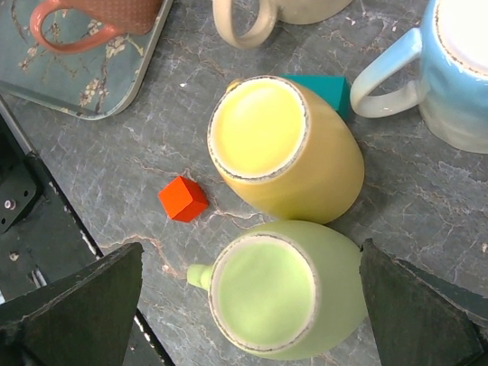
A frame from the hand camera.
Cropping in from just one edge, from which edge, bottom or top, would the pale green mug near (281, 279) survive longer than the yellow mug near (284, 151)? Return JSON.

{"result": "top"}

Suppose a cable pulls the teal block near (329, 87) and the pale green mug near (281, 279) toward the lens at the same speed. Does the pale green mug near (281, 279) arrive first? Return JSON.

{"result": "yes"}

